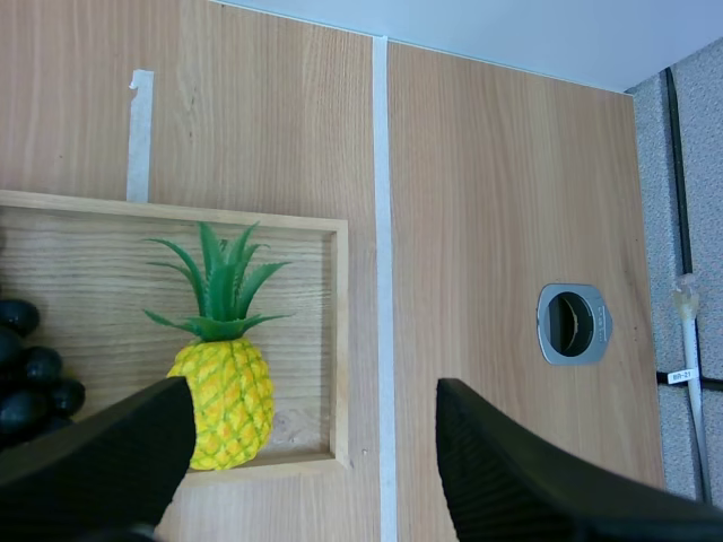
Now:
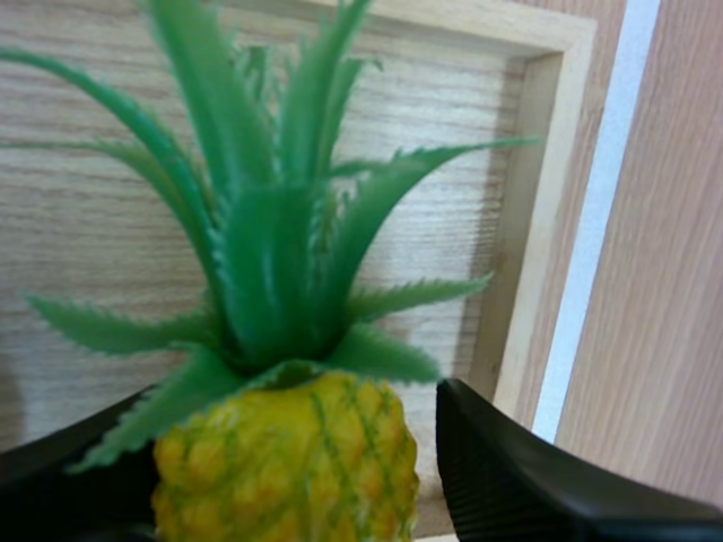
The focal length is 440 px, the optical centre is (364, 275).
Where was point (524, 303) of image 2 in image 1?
[341, 330]
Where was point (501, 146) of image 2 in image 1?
[325, 267]
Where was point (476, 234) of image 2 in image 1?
[320, 305]
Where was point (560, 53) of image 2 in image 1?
[335, 231]
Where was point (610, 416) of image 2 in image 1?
[427, 410]
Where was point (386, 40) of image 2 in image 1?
[271, 232]
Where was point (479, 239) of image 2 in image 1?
[322, 307]
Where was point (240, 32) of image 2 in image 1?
[218, 234]
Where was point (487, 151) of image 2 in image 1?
[320, 270]
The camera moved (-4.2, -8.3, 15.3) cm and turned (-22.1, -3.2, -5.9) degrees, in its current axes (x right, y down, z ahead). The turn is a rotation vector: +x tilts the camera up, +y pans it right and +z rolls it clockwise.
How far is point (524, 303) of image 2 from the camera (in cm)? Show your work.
Match in image 1: (341, 330)
Lens distortion: small
With the camera's turn undone = (341, 330) rotated by (22.1, 3.2, 5.9) degrees = (369, 156)
Shift in x = 369 - 524 = -155 px
Pixels from centre = 369 - 364 = 5 px
Depth = (focal length * move right - pixels from centre * move ahead) / shift = (440 * (-4.2) - 5 * 15.3) / (-155) = (-1848 - 76.5) / (-155) = -1924.5 / (-155) = 12.4 cm
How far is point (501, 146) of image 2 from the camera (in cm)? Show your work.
Match in image 1: (325, 267)
Lens distortion: small
With the camera's turn undone = (325, 267) rotated by (22.1, 3.2, 5.9) degrees = (358, 84)
Shift in x = 358 - 501 = -143 px
Pixels from centre = 358 - 364 = -6 px
Depth = (focal length * move right - pixels from centre * move ahead) / shift = (440 * (-4.2) - (-6) * 15.3) / (-143) = (-1848 - (-91.8)) / (-143) = -1756.2 / (-143) = 12.3 cm
